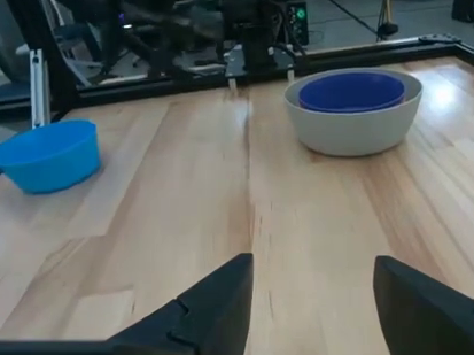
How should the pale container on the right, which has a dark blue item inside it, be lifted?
It should be grasped securely by its rim and kept level so that the item inside does not tip out.
Tell me the distance from the viewpoint to the grey bowl at pixel (x=355, y=116). I need it in mm. No need to be exact.
The grey bowl at pixel (x=355, y=116) sits about 392 mm away.
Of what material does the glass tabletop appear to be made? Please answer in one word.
Wood
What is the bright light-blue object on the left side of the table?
It is a bowl.
How much is the width of the grey bowl at pixel (x=355, y=116) in mm? No need to be exact.
Probably around 143 mm.
